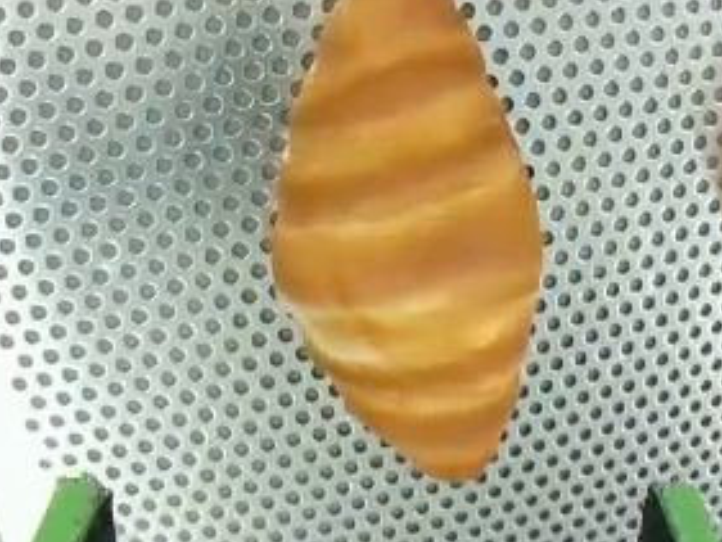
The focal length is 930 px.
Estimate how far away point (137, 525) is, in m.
0.281
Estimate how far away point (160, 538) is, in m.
0.285
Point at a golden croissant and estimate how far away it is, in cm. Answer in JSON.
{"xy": [407, 227], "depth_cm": 22.0}
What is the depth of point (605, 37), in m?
0.262
